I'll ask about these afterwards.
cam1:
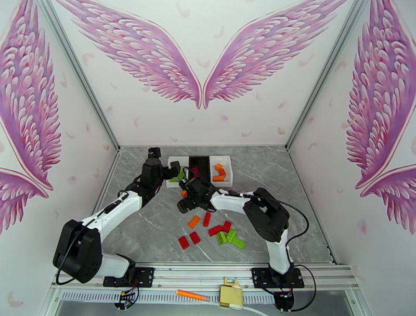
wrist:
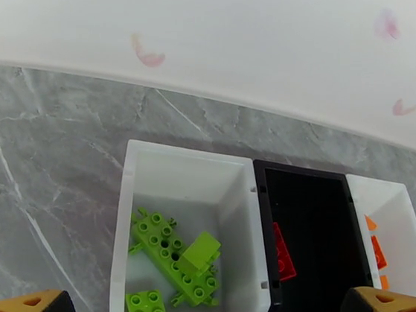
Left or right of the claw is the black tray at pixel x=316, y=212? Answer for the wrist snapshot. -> Right.
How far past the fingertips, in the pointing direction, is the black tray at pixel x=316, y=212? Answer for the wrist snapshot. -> 0.232 m.
